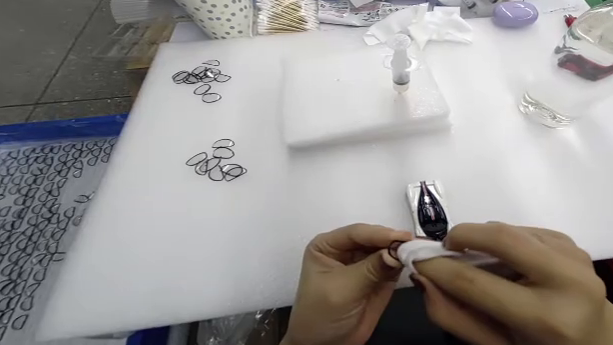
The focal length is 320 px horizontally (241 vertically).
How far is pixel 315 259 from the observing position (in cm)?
23.6

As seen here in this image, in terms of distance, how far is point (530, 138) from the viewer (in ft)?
0.86

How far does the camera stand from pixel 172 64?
1.376 ft

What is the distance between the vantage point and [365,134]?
0.28 meters

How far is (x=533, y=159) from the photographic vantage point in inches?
9.98

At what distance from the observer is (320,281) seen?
22.3 centimetres

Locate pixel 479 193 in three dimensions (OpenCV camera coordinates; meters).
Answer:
(0.151, 0.029, 0.262)

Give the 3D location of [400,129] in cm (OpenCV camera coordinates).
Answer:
(8.2, -4.9, 27.2)

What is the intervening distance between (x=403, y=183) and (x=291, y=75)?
0.18m

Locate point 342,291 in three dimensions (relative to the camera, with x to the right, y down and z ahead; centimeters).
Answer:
(2.4, 9.0, 20.6)

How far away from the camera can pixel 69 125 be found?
0.67 metres

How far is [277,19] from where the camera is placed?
15.75 inches

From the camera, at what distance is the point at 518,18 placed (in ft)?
0.98
